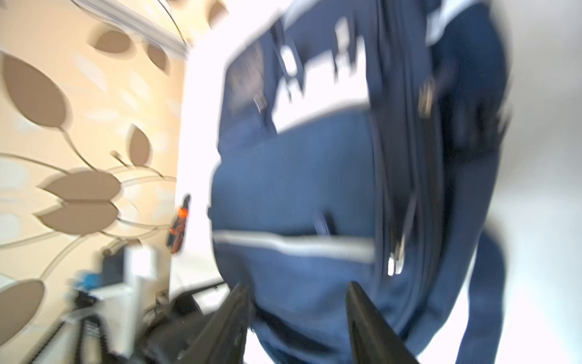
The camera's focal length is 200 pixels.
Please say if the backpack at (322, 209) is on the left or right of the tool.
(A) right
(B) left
(A) right
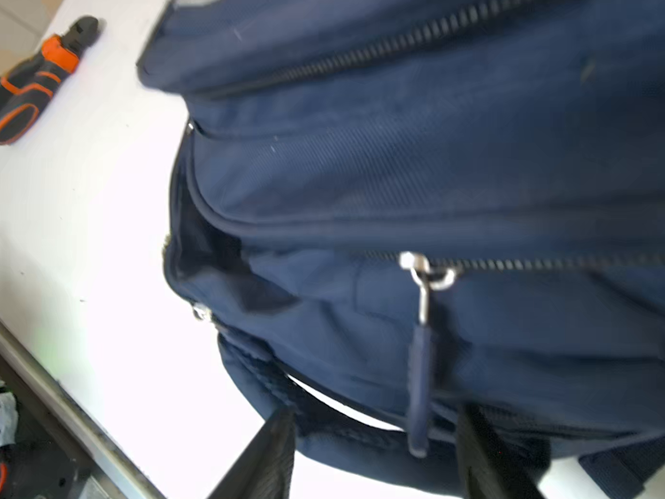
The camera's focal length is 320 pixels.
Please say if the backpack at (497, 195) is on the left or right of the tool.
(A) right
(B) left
(A) right
